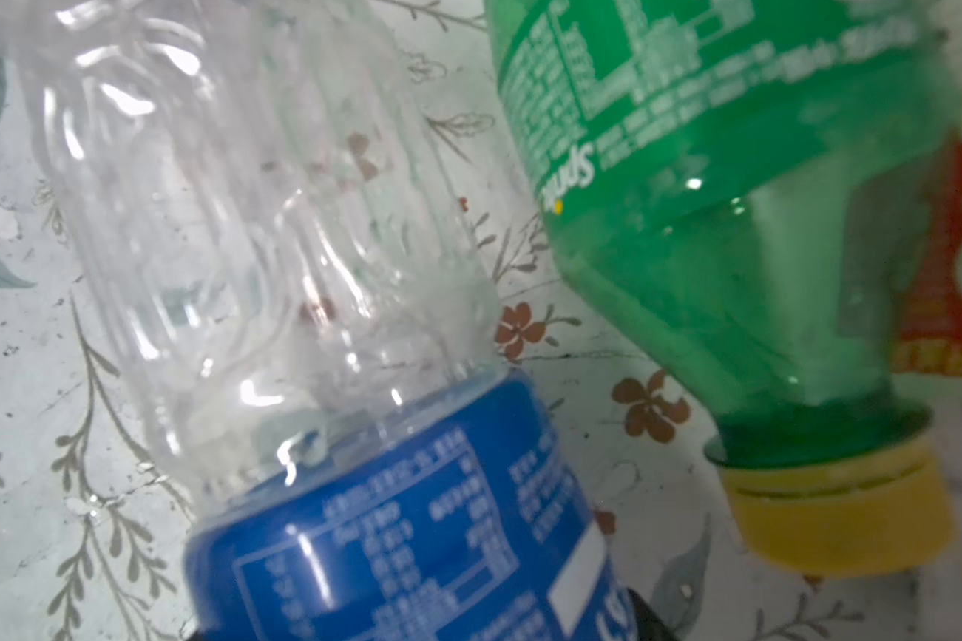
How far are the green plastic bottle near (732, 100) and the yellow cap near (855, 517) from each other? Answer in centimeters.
I'd say 5.8 cm.
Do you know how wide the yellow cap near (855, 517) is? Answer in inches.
Best guess: 0.7 in.
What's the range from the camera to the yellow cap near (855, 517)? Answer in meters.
Estimated at 0.072 m.
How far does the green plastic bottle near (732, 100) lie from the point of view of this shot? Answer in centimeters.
Roughly 6.3 cm from the viewpoint.
